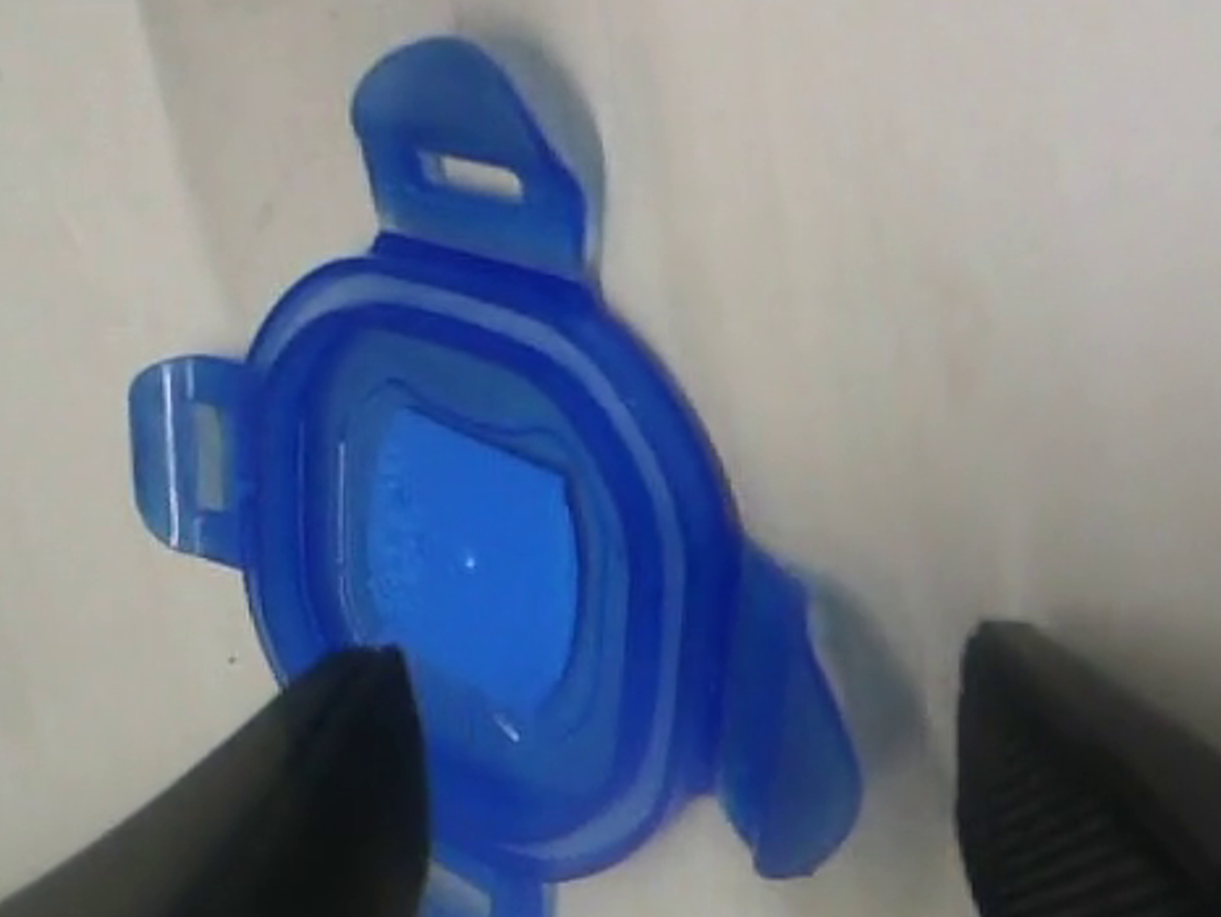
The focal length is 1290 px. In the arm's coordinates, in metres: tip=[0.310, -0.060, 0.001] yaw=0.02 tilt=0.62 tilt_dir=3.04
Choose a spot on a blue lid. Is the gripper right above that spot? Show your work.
Blue lid: pixel (449, 465)
Spot straight below the gripper: (821, 680)
Gap right in the picture ≈ -0.057 m
Gap up in the picture ≈ 0.014 m
Picture right, in the arm's axes = (cos(yaw), sin(yaw)) = (cos(0.02), sin(0.02)) = (1.000, 0.020)
Picture up, in the arm's axes = (-sin(yaw), cos(yaw)) = (-0.020, 1.000)
Move = gap right × picture right + gap up × picture up = -0.057 × (1.000, 0.020) + 0.014 × (-0.020, 1.000) = (-0.057, 0.013) m
Target = tip + move = (0.310, -0.060) + (-0.057, 0.013) = (0.253, -0.047) m
Distance to move = √((-0.057)² + 0.013²) = 0.058 m
Lined up (within 0.02 m)? 0.058 ≥ 0.02, so no
